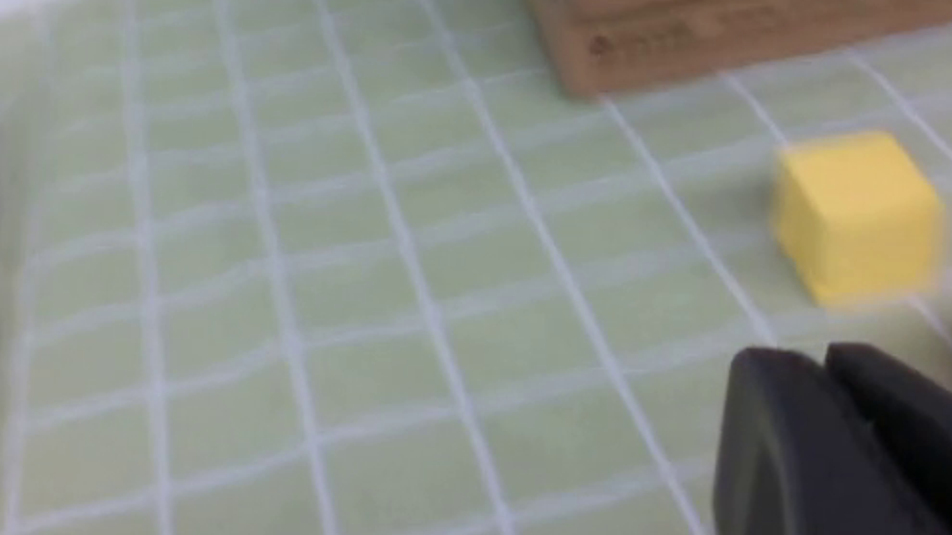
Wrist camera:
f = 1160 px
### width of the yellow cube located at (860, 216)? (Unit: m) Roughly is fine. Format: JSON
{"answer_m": 0.05}

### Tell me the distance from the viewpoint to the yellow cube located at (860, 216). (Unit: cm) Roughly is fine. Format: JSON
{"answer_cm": 34}

